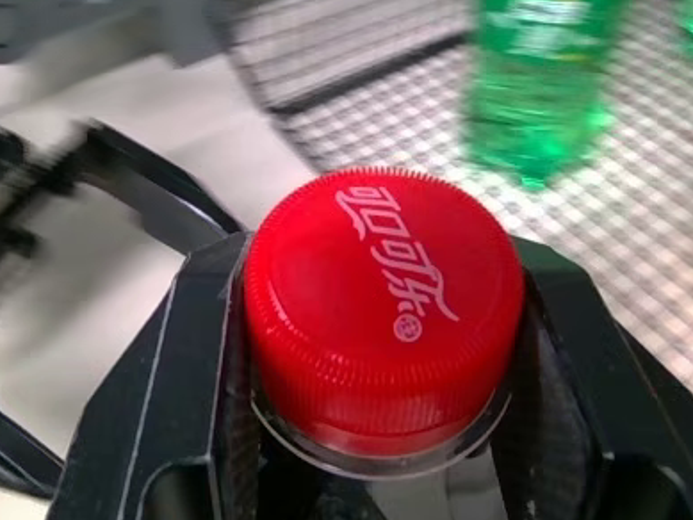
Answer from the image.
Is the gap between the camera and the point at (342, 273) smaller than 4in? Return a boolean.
true
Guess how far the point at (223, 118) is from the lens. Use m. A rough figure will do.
about 0.35m
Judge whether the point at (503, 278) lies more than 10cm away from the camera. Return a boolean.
false
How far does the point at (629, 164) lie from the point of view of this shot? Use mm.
about 323mm
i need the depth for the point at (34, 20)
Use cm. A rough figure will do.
about 32cm
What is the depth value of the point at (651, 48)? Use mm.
about 384mm
